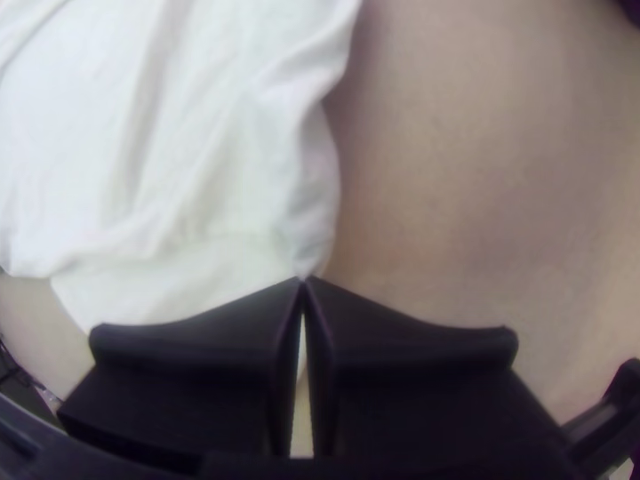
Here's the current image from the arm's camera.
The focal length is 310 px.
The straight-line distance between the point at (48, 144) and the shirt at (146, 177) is 11 cm.
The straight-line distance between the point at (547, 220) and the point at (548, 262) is 2 cm.
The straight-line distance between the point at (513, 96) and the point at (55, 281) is 32 cm.
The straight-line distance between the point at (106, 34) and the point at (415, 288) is 21 cm.
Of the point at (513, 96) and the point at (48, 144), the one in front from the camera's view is the point at (513, 96).
